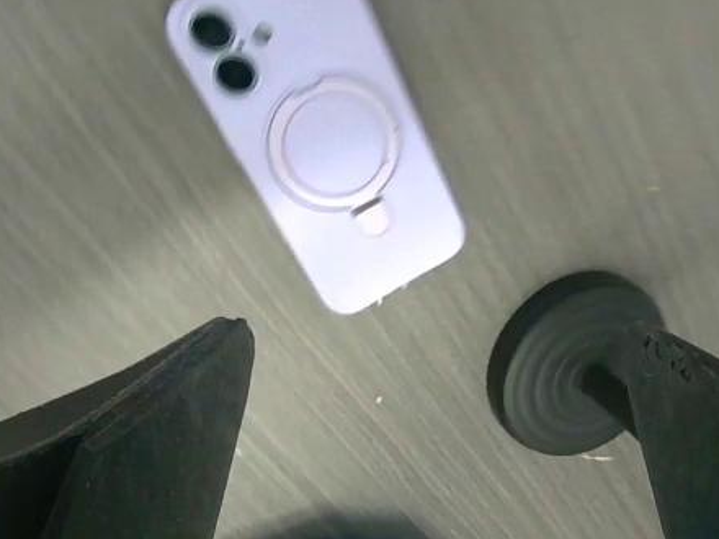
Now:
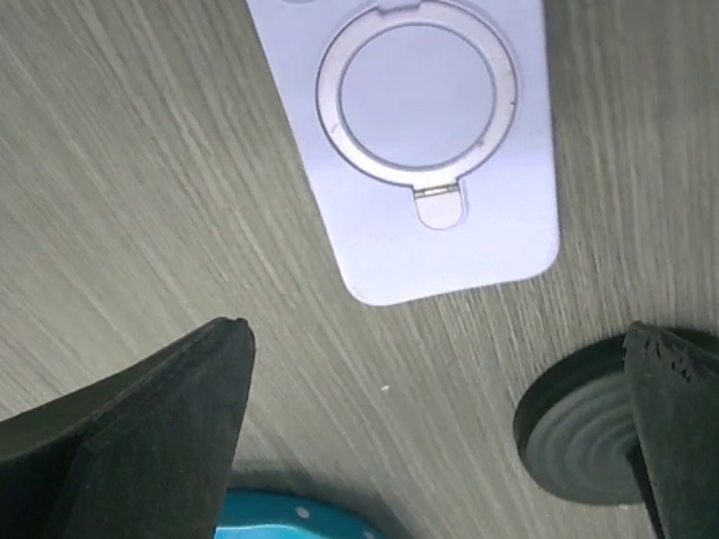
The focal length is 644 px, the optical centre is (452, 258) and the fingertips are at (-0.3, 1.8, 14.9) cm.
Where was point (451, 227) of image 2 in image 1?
[383, 232]
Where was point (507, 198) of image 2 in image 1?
[415, 200]
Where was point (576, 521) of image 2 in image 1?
[575, 486]
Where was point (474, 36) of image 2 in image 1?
[359, 90]
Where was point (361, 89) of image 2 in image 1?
[298, 148]
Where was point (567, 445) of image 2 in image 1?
[534, 394]
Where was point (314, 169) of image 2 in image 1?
[280, 216]
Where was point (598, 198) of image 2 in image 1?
[477, 186]
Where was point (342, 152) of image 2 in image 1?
[296, 196]
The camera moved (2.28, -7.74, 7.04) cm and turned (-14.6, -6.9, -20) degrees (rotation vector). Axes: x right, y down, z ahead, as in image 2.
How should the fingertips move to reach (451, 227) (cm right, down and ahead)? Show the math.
Match in image 1: (383, 232)
Lens distortion: small
Without the rotation = (383, 232) rotated by (14.6, 6.9, 20) degrees = (501, 56)
Shift in y = 56 - 227 = -171 px
Pixels from centre = 56 - 258 = -202 px
Depth = (focal length × move down - pixels from centre × move ahead) / shift = (644 × (-7.74) - (-202) × 7.04) / (-171) = (-4984.56 - (-1422.08)) / (-171) = -3562.48 / (-171) = 20.8 cm
Right of the camera = (x - centre x) × depth / focal length = (451 - 452) × 20.8 / 644 = 0.0 cm
Down from the camera = (y - centre y) × depth / focal length = (227 - 258) × 20.8 / 644 = -1.0 cm
From the fingertips = (right, down, depth) - fingertips = (0.0, -1.0, 20.8) - (-0.3, 1.8, 14.9) = (0.3, -2.8, 5.9) cm
Would the fingertips close on that exact spot? no
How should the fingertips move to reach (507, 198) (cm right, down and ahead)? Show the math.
Match in image 1: (415, 200)
Lens distortion: small
Without the rotation = (415, 200) rotated by (14.6, 6.9, 20) degrees = (545, 34)
Shift in y = 34 - 198 = -164 px
Pixels from centre = 34 - 258 = -224 px
Depth = (focal length × move down - pixels from centre × move ahead) / shift = (644 × (-7.74) - (-224) × 7.04) / (-164) = (-4984.56 - (-1576.96)) / (-164) = -3407.6 / (-164) = 20.8 cm
Right of the camera = (x - centre x) × depth / focal length = (507 - 452) × 20.8 / 644 = 1.8 cm
Down from the camera = (y - centre y) × depth / focal length = (198 - 258) × 20.8 / 644 = -1.9 cm
From the fingertips = (right, down, depth) - fingertips = (1.8, -1.9, 20.8) - (-0.3, 1.8, 14.9) = (2.1, -3.7, 5.9) cm
Would the fingertips close on that exact spot? no
